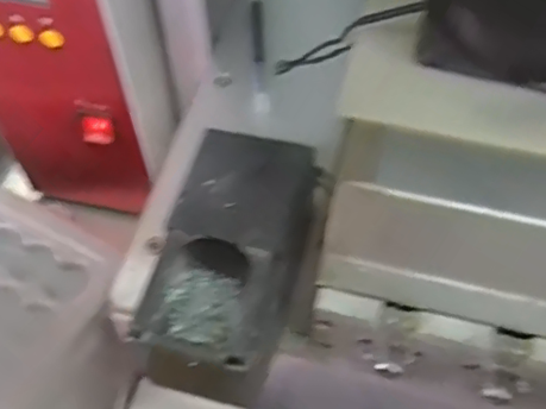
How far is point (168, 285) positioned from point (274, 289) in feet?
0.18

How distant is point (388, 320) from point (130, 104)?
23.9cm

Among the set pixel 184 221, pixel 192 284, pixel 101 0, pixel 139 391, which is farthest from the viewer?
pixel 139 391

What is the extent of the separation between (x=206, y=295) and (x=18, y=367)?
16.4cm

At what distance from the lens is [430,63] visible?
0.32 m

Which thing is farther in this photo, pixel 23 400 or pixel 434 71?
pixel 23 400

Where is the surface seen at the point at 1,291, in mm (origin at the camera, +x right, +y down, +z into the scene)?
(-184, 59, 460)

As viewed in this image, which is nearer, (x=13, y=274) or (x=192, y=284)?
(x=192, y=284)

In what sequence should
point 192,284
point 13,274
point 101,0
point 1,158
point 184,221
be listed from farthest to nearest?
1. point 1,158
2. point 13,274
3. point 101,0
4. point 192,284
5. point 184,221

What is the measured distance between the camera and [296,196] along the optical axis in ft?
1.03

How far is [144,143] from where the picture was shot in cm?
46.4

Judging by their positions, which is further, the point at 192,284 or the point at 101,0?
the point at 101,0

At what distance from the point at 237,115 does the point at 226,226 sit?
13.4cm

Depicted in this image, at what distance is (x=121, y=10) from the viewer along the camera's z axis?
396 mm

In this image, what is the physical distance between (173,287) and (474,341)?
13.4 cm

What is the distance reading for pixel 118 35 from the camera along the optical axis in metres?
0.40

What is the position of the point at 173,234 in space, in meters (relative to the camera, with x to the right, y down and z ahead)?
(-0.044, 0.013, 0.300)

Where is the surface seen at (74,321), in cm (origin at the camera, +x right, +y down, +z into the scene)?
(-13.0, 7.6, 44.4)

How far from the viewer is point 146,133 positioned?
46.1 cm

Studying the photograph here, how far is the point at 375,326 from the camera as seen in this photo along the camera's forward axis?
278 millimetres

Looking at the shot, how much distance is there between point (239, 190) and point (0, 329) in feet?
0.76

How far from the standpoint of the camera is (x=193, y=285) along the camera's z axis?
1.114 feet

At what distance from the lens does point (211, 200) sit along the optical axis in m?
0.31
